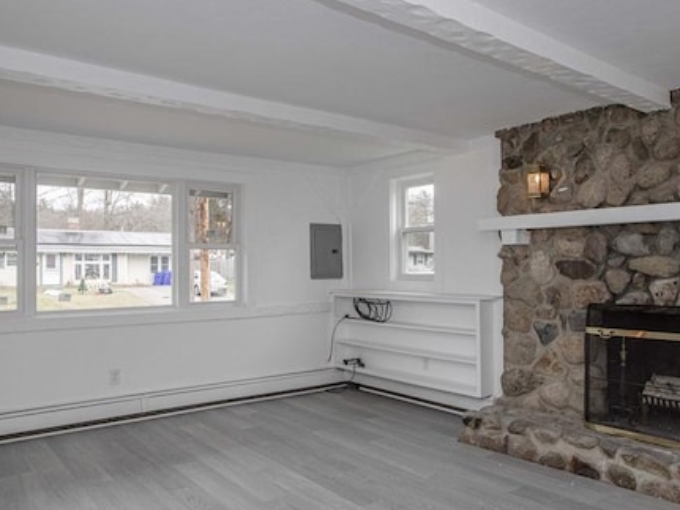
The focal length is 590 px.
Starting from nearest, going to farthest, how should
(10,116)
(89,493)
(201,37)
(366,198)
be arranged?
(201,37)
(89,493)
(10,116)
(366,198)

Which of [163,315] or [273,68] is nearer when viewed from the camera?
[273,68]

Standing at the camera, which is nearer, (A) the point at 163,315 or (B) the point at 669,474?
(B) the point at 669,474

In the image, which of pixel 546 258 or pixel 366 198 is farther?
pixel 366 198

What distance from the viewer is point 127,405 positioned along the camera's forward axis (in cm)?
518

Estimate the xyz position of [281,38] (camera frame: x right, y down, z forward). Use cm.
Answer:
(-28, -104, 288)

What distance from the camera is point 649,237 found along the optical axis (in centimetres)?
388

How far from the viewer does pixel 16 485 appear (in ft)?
12.0

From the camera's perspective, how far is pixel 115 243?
17.5 feet

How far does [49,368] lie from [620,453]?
167 inches

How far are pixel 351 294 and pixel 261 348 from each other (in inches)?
41.5

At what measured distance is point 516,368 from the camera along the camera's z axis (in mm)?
4698

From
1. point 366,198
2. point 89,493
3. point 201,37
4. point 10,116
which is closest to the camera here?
point 201,37

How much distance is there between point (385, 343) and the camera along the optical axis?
20.0 feet

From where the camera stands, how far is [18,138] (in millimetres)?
4727

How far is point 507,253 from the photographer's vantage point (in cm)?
482

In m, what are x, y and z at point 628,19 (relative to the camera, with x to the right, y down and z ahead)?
(1.31, -1.06, 2.65)

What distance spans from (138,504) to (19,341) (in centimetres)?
208

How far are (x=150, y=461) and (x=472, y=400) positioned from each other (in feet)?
8.62

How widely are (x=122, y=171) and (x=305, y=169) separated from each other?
1.91 meters

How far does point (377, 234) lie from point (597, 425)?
303 centimetres

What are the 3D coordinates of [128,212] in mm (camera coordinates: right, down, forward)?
(-1897, -382, 5402)

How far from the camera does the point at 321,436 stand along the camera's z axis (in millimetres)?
4569
